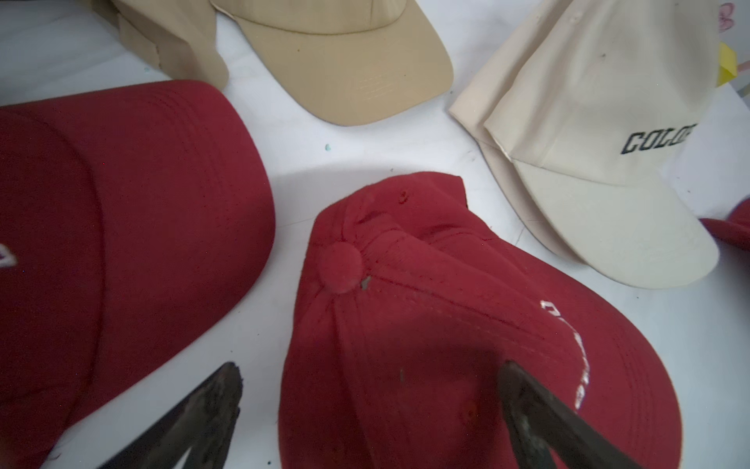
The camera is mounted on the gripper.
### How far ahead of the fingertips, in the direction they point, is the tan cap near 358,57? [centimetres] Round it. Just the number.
18

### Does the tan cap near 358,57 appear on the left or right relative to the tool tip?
left

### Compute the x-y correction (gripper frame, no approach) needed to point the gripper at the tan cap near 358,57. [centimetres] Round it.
left 1, up 11

